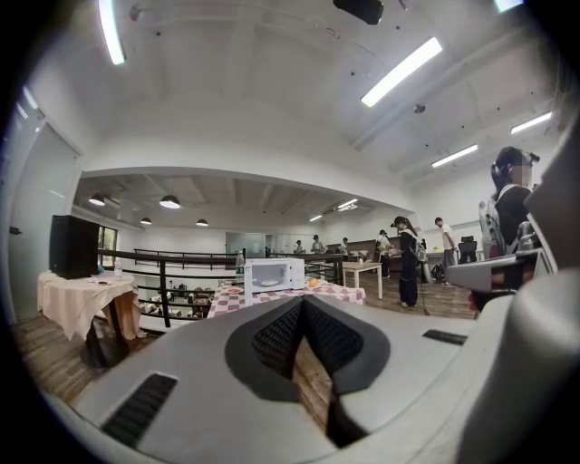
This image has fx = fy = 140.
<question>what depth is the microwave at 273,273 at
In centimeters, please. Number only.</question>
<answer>111.5</answer>
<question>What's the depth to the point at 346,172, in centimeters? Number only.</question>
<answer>259.1</answer>
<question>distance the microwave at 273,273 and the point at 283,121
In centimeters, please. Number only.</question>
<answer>256.1</answer>
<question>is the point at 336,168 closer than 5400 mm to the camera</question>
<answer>yes</answer>
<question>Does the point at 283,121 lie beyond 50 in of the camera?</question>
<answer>yes</answer>
